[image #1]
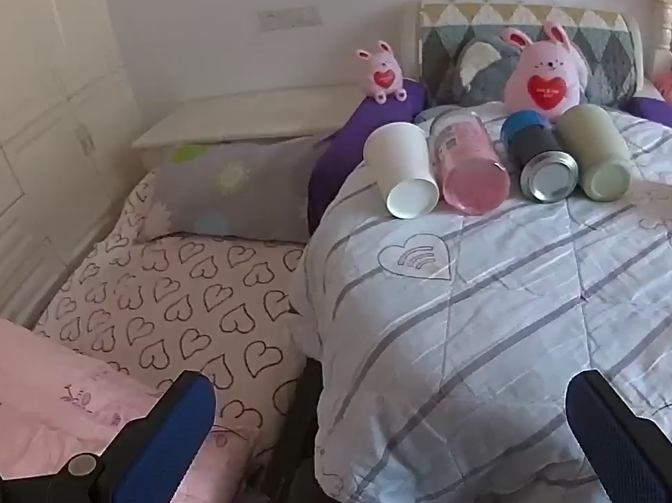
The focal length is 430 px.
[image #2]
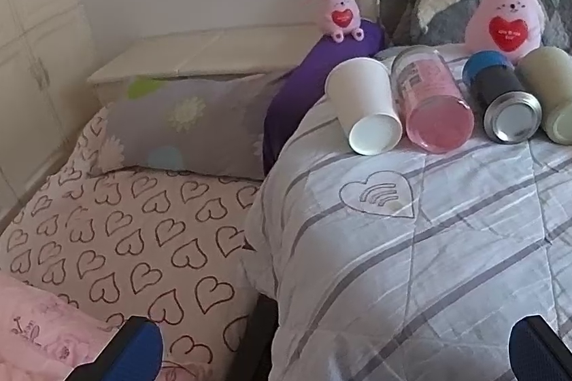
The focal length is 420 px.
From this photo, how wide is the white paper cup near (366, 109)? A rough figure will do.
I'd say 6 cm.

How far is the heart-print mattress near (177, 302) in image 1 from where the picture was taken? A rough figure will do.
Looks like 97 cm.

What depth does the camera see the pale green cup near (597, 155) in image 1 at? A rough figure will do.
About 39 cm from the camera.

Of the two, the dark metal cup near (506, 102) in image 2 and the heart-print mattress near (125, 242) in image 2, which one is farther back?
The heart-print mattress, by depth.

